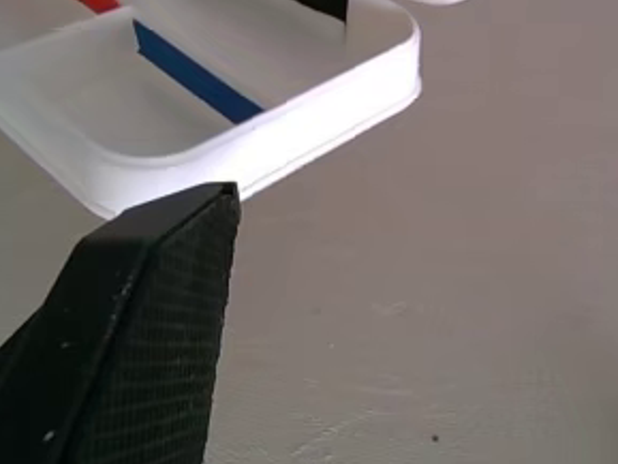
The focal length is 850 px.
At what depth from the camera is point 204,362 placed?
0.09 meters

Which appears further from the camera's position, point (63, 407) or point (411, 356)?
point (411, 356)

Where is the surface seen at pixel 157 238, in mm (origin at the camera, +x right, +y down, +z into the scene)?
(-14, 0, 81)

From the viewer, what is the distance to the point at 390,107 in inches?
7.84

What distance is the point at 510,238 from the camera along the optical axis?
23.2cm

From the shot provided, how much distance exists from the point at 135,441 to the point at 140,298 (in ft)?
0.04

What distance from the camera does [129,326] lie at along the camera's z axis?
7.1 centimetres

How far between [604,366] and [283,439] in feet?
0.26

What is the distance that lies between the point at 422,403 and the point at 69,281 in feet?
0.45

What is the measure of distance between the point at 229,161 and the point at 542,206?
0.10 m

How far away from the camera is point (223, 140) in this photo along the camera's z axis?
0.572 ft

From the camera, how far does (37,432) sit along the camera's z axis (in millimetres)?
64

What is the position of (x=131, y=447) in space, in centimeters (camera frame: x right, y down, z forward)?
(-1.4, 1.7, 7.2)

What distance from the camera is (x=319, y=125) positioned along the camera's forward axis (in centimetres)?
18.7

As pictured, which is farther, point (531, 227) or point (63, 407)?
point (531, 227)

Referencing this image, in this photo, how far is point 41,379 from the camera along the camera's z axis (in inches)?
2.65

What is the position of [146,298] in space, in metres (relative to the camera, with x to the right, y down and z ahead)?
(-0.014, 0.005, 0.075)

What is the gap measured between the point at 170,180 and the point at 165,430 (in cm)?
9.9

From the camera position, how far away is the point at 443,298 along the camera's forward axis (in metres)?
0.22

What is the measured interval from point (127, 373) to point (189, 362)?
1.6 centimetres
